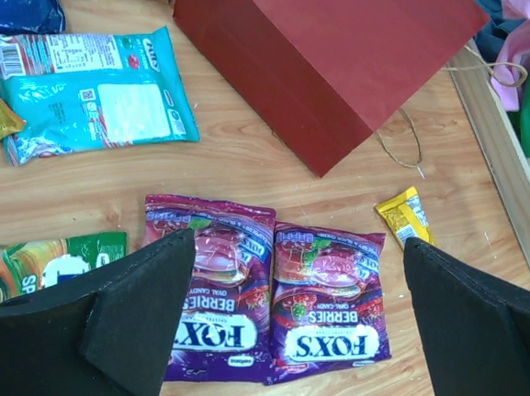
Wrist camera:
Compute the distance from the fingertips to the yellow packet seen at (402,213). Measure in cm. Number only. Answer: 33.5
